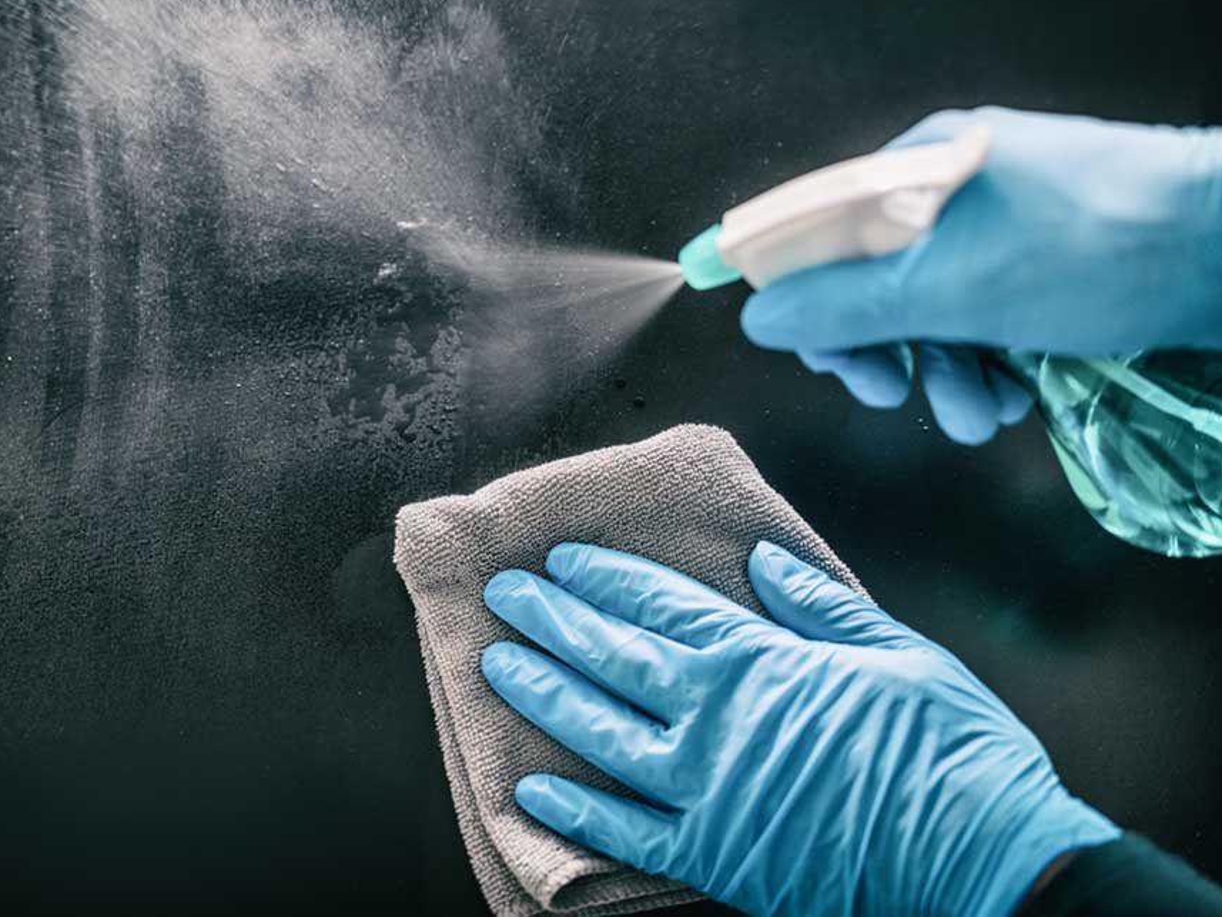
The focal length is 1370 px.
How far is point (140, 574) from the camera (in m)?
0.467
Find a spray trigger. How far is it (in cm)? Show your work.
Pixel: (834, 214)
Edges: (683, 271), (988, 151)
Size in pixels = √((988 − 683)² + (271 − 151)²) = 328 px
Actual size ≈ 8.9 cm
Depth = focal length × actual size / size in pixels = 1370 × 8.9 / 328 = 37.2 cm
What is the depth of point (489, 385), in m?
0.481
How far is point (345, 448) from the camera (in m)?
0.474
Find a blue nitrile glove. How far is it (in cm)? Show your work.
Pixel: (777, 743)
Edges: (486, 602), (1102, 842)
Size in pixels = √((1102 − 486)² + (842 − 602)²) = 661 px
Actual size ≈ 21.1 cm
Depth = focal length × actual size / size in pixels = 1370 × 21.1 / 661 = 43.7 cm
